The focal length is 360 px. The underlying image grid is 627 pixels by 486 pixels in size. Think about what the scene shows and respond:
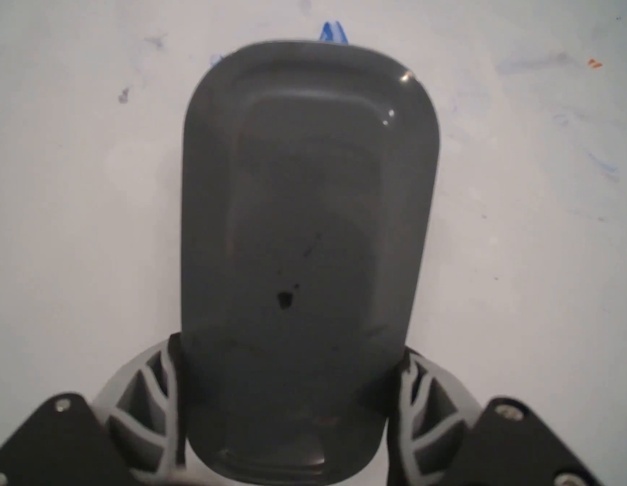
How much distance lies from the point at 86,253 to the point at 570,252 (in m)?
0.158

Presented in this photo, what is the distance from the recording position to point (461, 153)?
99 mm

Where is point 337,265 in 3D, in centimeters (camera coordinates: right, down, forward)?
(0.6, 0.5, 8.9)

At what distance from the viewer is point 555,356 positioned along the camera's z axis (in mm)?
116

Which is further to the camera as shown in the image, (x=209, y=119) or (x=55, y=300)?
(x=55, y=300)

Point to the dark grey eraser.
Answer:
[309, 246]

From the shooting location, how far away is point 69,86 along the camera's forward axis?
0.096 metres

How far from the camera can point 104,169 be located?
10.3 centimetres

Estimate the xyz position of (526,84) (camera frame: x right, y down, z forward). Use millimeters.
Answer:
(59, -43, 92)

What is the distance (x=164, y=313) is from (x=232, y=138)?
2.74 inches

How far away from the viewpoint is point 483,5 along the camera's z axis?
0.087 metres

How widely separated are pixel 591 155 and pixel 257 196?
0.318 ft

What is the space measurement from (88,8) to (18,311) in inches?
4.51

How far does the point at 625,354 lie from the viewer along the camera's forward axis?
115mm

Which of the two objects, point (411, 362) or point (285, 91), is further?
point (411, 362)

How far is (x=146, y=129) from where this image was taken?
99 mm

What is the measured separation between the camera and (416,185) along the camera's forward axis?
0.278 ft
